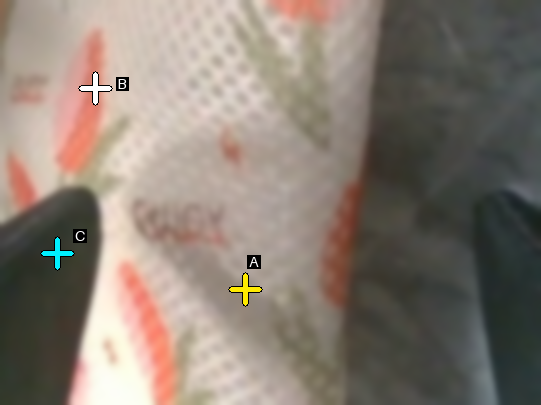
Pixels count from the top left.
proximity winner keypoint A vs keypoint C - keypoint C
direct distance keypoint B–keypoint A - 0.053 metres
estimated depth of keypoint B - 0.176 metres
